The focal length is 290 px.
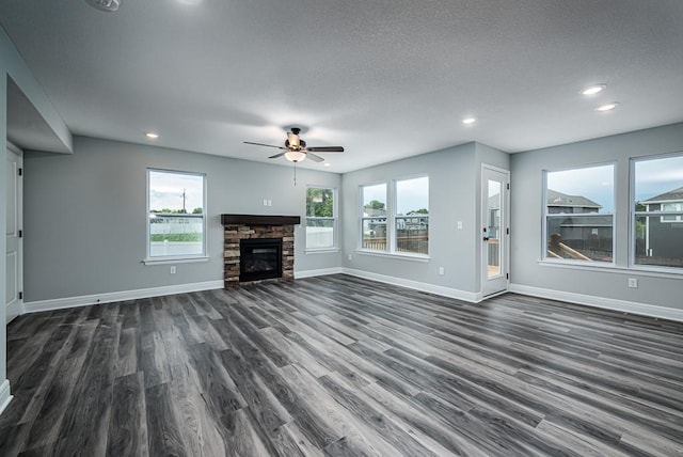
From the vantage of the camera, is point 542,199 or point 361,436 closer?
point 361,436

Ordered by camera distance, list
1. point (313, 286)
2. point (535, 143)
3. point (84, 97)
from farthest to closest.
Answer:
point (313, 286)
point (535, 143)
point (84, 97)

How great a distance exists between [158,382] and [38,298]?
11.2 ft

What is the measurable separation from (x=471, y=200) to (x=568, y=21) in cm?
298

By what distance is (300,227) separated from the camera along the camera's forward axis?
22.2 feet

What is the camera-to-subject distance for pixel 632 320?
3750 mm

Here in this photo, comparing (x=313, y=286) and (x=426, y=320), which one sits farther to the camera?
(x=313, y=286)

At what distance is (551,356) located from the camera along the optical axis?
2.78 meters

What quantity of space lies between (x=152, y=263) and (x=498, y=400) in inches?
207

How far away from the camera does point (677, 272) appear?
373cm

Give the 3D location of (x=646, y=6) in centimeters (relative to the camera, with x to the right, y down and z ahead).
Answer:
(185, -134, 178)

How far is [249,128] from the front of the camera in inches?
157

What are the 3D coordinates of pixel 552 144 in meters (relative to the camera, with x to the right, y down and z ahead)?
(3.40, -1.35, 4.72)

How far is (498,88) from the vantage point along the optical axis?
111 inches

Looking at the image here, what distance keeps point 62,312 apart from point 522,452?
5.51m

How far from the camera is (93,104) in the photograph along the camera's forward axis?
3238 millimetres

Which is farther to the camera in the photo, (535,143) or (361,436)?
(535,143)

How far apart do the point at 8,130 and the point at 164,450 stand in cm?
405

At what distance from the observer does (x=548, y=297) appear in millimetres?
4887

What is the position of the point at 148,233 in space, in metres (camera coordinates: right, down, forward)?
(-3.29, 0.08, 5.00)

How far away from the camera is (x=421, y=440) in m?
1.69

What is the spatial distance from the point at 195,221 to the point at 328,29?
4533 millimetres

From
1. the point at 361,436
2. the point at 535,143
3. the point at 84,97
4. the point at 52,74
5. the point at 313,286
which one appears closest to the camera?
the point at 361,436
